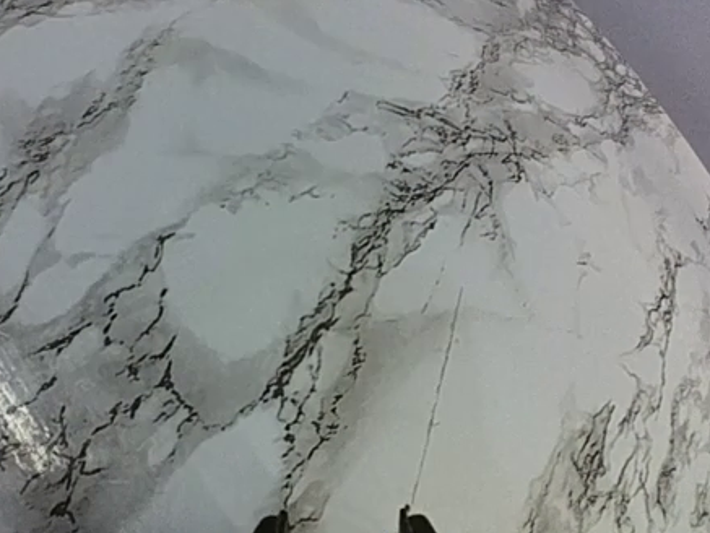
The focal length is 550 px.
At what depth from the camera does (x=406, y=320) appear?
0.568 feet

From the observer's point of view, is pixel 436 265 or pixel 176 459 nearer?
pixel 176 459

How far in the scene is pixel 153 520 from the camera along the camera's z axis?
0.372 ft

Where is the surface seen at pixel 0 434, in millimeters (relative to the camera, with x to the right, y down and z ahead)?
(-81, 39, 104)

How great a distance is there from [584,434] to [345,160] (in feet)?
0.45

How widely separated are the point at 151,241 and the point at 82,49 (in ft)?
0.24

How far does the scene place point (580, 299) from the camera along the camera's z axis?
223 mm

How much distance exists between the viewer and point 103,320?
12.7 centimetres

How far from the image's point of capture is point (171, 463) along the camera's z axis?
4.77 inches

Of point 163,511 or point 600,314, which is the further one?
point 600,314

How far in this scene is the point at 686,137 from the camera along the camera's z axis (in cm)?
43.4

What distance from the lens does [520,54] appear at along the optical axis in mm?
296

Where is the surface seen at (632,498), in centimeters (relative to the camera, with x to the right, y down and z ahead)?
(11.3, 9.4, 19.1)

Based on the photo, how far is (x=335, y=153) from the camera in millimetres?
189

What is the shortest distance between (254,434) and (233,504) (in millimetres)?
19

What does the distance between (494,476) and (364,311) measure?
69mm

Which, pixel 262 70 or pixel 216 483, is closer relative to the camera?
pixel 216 483
